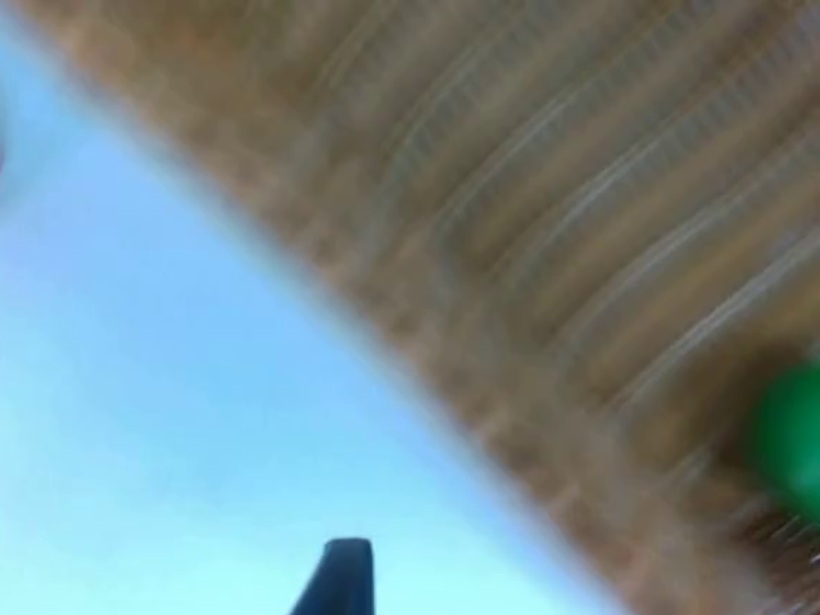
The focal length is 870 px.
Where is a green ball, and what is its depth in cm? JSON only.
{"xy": [783, 454], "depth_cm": 21.7}
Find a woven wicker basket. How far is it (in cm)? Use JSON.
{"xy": [560, 194], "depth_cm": 24.1}
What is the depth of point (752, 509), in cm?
24.4
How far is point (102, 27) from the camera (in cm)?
20.8
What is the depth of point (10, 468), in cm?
26.3
